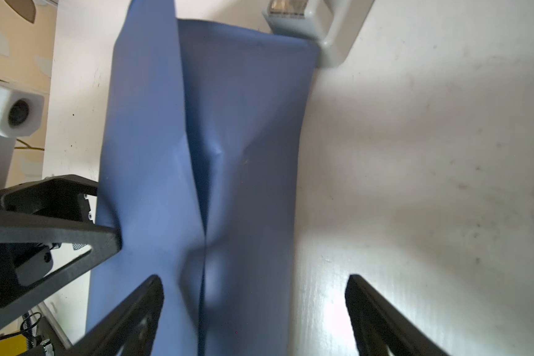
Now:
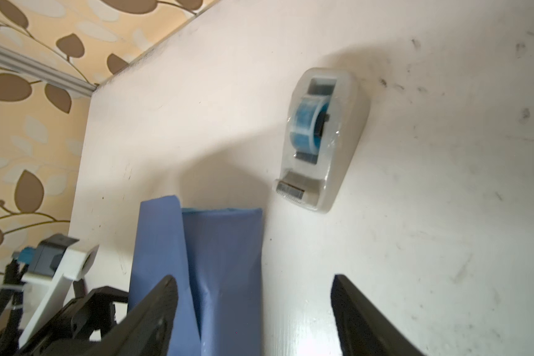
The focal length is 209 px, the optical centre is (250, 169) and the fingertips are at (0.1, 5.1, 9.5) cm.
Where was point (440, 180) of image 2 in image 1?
out of view
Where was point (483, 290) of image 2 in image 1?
out of view
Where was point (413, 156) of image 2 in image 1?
out of view
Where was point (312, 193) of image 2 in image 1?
[323, 1]
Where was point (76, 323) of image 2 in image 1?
[16, 206]
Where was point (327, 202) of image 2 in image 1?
[345, 36]
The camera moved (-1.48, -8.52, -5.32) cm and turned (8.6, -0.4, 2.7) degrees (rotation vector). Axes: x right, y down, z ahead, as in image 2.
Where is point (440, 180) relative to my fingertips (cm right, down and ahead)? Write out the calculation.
In image 1: out of view, so can't triangulate
Estimated depth ≈ 15.9 cm
Right of the camera = (x - centre x) * depth / focal length = (440 - 250) * 15.9 / 209 = 14.5 cm
Down from the camera = (y - centre y) * depth / focal length = (180 - 169) * 15.9 / 209 = 0.8 cm
From the fingertips = (right, down, depth) - fingertips = (14.5, 0.8, 15.9) - (0.1, 5.1, 9.5) = (14.4, -4.3, 6.4) cm
Would closing now pinch that exact spot? no
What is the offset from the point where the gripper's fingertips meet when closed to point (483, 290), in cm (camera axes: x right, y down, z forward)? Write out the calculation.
In image 1: out of view, so can't triangulate
Estimated depth ≈ 13.9 cm
Right of the camera ≈ 15.5 cm
Down from the camera ≈ 7.6 cm
From the fingertips = (right, down, depth) - fingertips = (15.5, 7.6, 13.9) - (0.1, 5.1, 9.5) = (15.4, 2.5, 4.4) cm
Would closing now pinch that exact spot? no
